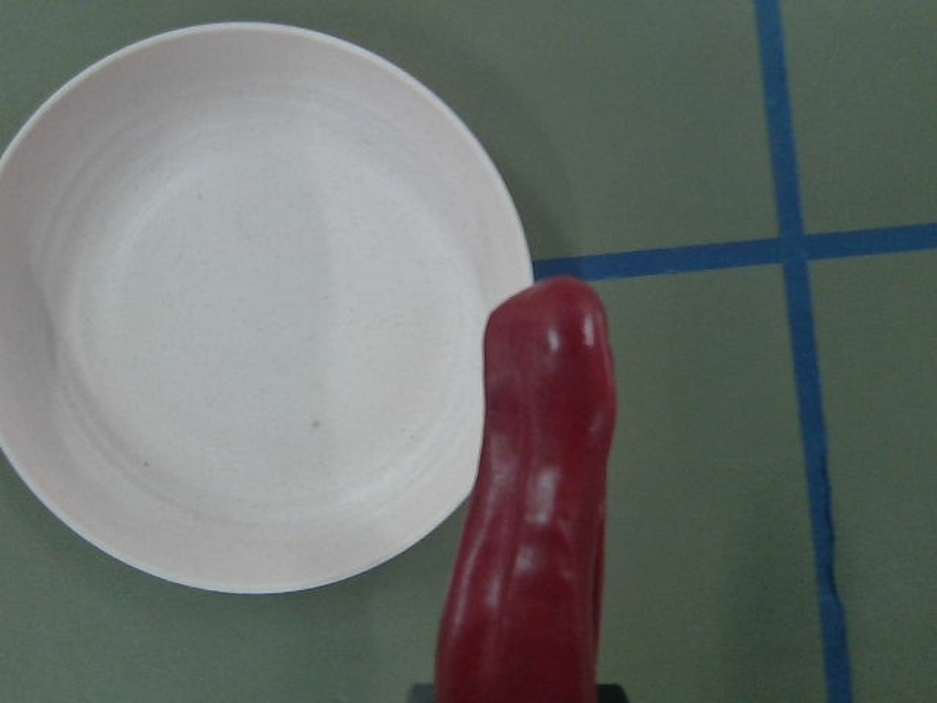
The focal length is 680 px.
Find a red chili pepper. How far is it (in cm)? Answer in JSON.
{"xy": [519, 633], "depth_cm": 12.4}
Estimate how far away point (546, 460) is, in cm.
12.6
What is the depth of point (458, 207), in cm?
25.2
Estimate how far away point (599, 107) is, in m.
0.26
